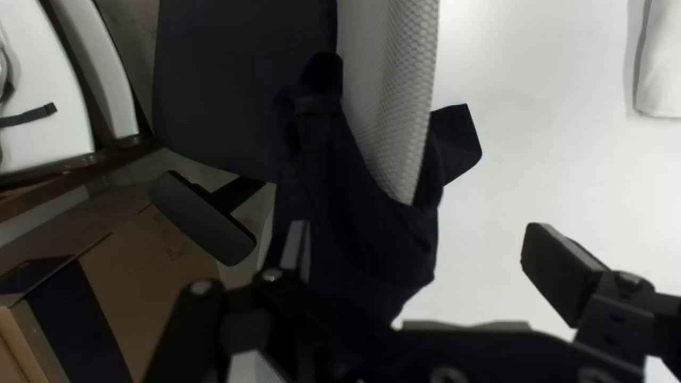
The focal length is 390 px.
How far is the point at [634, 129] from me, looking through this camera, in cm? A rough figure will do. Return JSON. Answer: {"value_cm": 51}
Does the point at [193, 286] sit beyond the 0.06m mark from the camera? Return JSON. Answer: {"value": true}
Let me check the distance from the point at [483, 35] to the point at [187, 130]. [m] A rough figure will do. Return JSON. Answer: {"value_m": 0.66}
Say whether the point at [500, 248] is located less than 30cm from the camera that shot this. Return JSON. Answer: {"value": false}
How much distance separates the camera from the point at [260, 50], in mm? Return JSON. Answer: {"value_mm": 747}
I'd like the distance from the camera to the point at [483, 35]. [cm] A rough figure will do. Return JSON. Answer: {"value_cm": 49}
